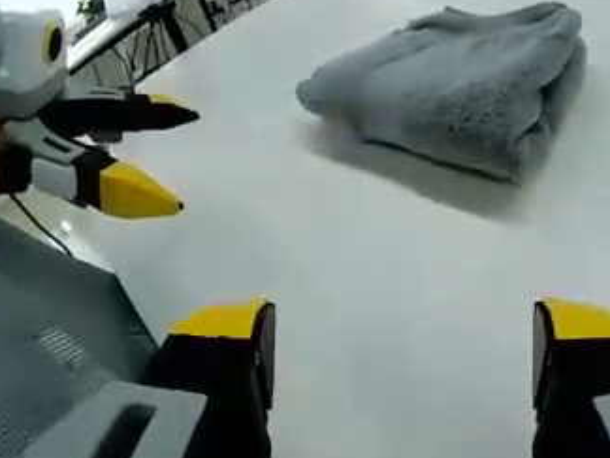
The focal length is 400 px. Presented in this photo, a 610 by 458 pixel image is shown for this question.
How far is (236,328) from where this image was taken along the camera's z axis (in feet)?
0.332

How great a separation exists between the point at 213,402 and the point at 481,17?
35.5 centimetres

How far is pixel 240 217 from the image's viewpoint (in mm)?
317

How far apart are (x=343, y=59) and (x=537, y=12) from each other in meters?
0.169

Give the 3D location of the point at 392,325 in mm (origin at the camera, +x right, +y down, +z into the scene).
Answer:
(44, 53, 206)

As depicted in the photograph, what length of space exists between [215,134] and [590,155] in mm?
367

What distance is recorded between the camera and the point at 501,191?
0.228 m

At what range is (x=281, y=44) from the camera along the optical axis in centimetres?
56.1

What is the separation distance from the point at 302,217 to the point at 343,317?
91 millimetres

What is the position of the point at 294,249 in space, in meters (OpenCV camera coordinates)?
(-0.007, 0.014, 0.271)

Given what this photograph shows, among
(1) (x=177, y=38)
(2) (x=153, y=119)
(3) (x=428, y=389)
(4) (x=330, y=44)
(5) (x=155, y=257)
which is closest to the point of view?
(3) (x=428, y=389)

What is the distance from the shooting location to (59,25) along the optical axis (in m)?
0.219

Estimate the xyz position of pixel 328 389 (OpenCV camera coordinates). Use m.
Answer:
(0.008, 0.085, 0.198)

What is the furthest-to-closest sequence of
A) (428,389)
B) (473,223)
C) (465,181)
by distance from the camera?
(465,181) → (473,223) → (428,389)

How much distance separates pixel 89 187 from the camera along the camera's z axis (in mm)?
195

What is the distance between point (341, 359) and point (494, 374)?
0.078 m

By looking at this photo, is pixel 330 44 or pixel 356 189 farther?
pixel 330 44

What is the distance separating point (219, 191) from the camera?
353 millimetres

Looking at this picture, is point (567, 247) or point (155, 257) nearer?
point (567, 247)

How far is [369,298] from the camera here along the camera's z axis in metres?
0.223

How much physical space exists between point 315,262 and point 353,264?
2.6 centimetres

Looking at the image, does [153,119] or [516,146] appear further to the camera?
[153,119]

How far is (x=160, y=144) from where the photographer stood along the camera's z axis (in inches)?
18.84
